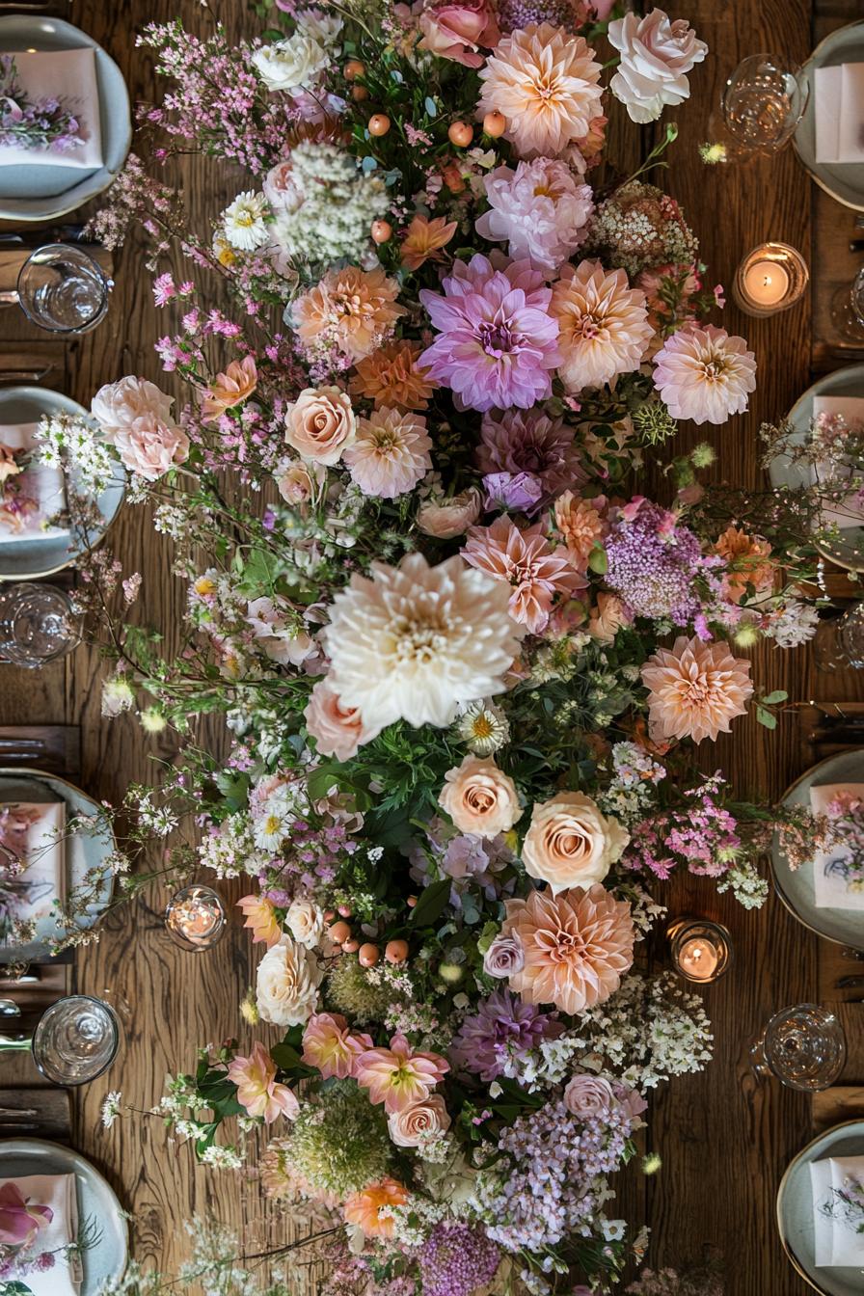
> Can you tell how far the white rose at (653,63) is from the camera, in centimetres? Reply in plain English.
88.8 centimetres.
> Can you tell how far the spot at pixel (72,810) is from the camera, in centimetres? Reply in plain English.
120.1 centimetres.
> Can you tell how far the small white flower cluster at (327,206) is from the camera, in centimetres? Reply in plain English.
81.8 centimetres.
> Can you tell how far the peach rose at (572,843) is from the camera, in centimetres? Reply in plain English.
83.4 centimetres.
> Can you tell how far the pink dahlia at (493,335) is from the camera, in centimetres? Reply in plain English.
87.6 centimetres.
